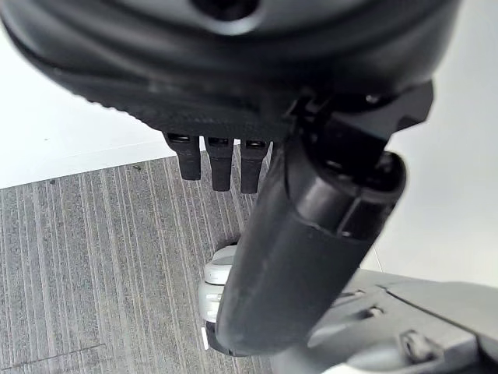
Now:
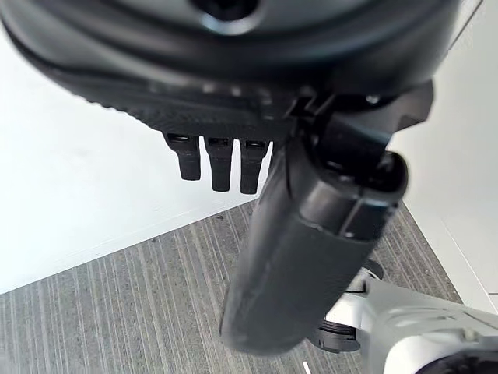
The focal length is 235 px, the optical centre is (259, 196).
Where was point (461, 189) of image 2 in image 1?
hidden
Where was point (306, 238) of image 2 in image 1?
on the gripper
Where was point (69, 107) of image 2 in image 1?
out of view
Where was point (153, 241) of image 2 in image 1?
[53, 182]
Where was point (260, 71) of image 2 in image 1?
on the gripper
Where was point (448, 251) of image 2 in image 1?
hidden
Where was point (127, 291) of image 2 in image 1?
[14, 235]
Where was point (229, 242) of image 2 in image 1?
[145, 196]
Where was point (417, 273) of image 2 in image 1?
hidden
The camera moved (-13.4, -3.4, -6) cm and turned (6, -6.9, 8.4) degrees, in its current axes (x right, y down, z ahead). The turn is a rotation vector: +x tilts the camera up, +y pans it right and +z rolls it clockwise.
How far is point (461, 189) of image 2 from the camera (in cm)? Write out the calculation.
Same point in image 1: hidden, so can't triangulate
Depth ≈ 51.4 cm
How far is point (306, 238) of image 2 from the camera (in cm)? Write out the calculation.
Same point in image 1: it moves with the camera, so can't triangulate
Depth ≈ 6.1 cm
